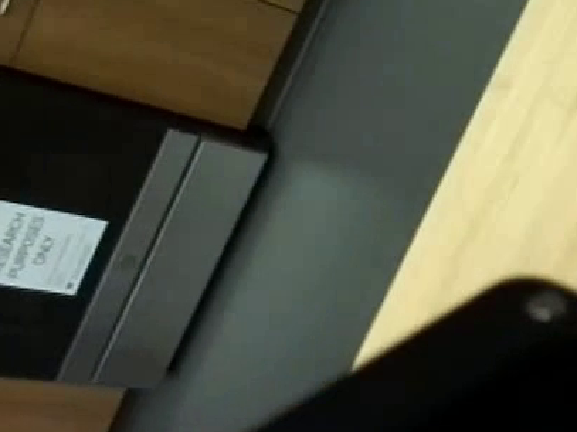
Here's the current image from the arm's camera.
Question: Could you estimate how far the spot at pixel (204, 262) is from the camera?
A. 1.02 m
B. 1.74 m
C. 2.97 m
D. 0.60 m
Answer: C. 2.97 m

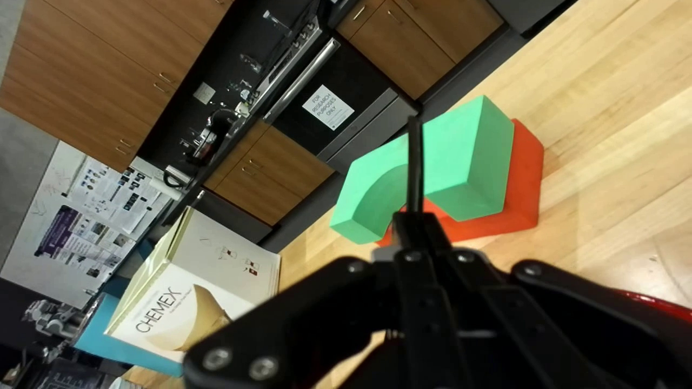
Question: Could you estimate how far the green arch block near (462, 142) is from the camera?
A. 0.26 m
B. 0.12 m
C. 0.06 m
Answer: A. 0.26 m

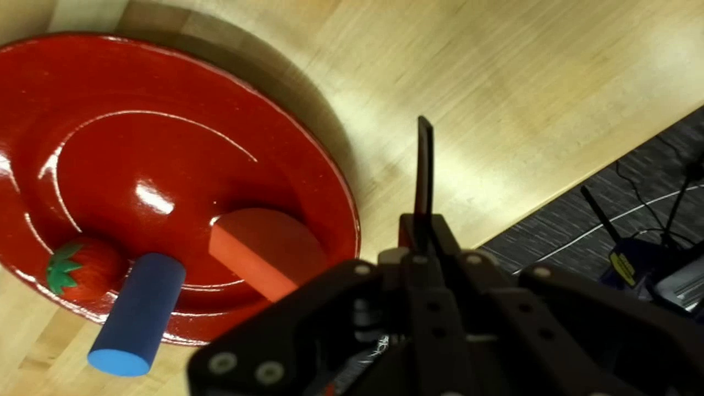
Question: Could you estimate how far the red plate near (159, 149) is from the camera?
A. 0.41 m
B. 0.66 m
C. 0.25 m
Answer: C. 0.25 m

